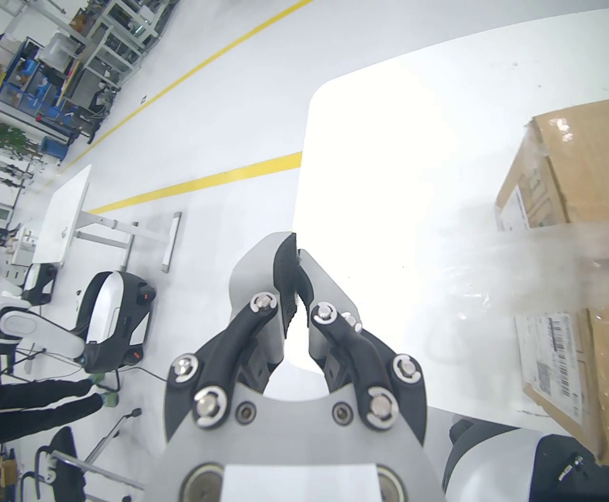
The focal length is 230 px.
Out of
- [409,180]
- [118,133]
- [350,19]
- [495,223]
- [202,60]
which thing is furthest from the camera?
[118,133]

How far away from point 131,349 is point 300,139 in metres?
1.803

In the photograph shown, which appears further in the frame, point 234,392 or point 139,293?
point 139,293

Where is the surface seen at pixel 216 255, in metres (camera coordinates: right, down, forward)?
(-0.514, 0.018, 1.450)

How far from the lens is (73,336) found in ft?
4.641

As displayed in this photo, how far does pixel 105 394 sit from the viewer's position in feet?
5.438

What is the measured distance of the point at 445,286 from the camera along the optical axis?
0.304 meters

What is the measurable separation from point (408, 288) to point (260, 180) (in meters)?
1.244

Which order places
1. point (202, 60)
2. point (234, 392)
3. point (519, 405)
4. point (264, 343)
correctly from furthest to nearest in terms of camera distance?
1. point (202, 60)
2. point (519, 405)
3. point (264, 343)
4. point (234, 392)

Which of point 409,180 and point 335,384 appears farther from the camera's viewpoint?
point 409,180

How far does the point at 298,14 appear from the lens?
1615 millimetres

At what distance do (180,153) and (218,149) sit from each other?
545mm

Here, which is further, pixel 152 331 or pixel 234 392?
pixel 152 331

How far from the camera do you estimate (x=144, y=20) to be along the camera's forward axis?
3.029 m

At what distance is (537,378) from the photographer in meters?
0.234

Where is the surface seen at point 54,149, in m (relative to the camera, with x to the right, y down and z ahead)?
(-4.995, -2.146, 4.254)

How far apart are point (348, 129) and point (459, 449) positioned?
811 millimetres

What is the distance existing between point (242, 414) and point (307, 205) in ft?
1.360

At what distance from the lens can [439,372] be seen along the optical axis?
0.284 meters

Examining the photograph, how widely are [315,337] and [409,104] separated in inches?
18.10

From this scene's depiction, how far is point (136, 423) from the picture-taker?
1480 mm

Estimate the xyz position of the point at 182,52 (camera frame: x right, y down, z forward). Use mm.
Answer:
(-1378, -2434, 2584)

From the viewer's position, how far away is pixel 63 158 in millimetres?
4506
